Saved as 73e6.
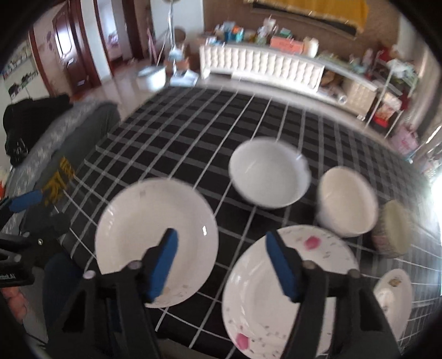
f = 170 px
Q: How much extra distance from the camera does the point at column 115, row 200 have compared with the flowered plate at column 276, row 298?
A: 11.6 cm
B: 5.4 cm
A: B
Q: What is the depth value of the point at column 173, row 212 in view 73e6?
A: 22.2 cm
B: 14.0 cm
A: A
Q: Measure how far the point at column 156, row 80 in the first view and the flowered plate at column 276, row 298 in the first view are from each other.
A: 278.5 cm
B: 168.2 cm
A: B
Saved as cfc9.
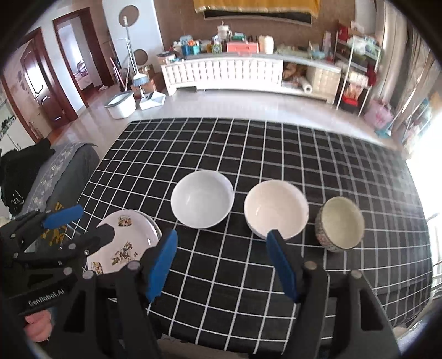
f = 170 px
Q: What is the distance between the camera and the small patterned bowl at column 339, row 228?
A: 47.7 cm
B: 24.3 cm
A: B
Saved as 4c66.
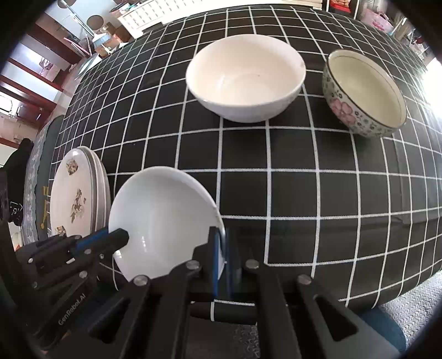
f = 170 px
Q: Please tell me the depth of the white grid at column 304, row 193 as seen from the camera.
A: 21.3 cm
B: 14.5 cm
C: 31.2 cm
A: B
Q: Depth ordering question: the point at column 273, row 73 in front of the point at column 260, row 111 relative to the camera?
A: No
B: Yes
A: A
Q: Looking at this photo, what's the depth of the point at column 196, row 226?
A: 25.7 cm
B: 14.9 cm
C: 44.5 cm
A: B
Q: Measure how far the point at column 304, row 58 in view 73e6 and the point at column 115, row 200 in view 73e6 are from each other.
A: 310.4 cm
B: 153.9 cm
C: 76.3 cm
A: B
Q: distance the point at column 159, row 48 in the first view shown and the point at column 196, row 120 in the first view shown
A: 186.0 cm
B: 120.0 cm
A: A
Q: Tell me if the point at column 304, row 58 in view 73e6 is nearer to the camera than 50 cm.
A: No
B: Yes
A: A
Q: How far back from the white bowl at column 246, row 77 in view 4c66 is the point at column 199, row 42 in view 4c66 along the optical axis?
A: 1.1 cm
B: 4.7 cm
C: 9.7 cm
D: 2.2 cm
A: B
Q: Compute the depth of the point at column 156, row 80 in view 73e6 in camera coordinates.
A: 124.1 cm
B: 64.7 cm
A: A
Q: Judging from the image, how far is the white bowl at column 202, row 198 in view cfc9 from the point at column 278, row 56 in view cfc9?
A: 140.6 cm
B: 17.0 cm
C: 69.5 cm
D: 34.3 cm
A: A
